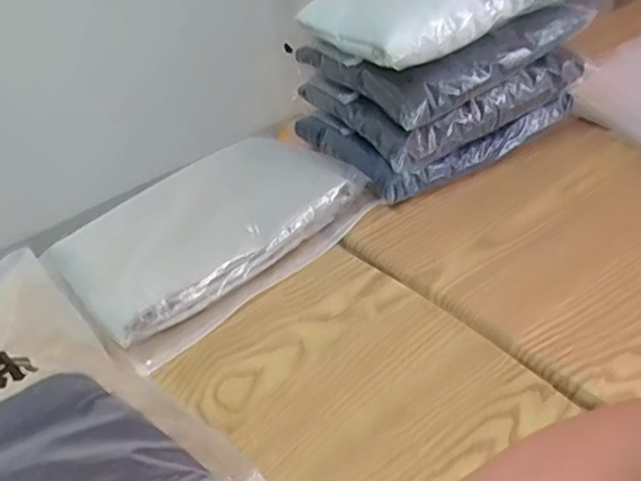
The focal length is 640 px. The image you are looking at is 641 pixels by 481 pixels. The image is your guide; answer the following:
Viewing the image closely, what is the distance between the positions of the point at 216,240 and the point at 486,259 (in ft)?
0.889

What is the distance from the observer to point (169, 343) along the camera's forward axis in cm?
59.6

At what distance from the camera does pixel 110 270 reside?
0.619m

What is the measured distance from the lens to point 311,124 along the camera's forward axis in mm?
825

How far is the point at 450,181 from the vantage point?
2.436 ft

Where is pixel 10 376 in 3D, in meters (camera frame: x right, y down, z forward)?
(-0.227, 0.100, 0.481)

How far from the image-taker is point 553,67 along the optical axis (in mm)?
754

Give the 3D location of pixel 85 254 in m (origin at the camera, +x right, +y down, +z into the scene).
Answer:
(-0.236, 0.013, 0.650)

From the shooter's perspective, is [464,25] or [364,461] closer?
[364,461]

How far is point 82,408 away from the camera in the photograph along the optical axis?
0.468m

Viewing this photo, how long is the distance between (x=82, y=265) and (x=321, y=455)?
1.032ft

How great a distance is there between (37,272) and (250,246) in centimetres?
21.0

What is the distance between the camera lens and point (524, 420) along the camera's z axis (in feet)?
1.593

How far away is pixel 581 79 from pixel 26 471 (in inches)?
29.27

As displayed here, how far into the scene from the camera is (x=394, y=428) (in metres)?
0.499

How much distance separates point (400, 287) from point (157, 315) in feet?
0.761

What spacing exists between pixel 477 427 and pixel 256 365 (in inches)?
7.68

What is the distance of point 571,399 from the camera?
1.658 feet

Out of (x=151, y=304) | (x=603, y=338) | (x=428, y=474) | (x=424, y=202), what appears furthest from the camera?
(x=424, y=202)

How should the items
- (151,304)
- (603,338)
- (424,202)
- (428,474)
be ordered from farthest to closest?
(424,202) → (151,304) → (603,338) → (428,474)

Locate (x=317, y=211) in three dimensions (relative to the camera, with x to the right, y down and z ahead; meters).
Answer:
(-0.004, -0.032, 0.696)

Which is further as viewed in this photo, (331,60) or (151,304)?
(331,60)
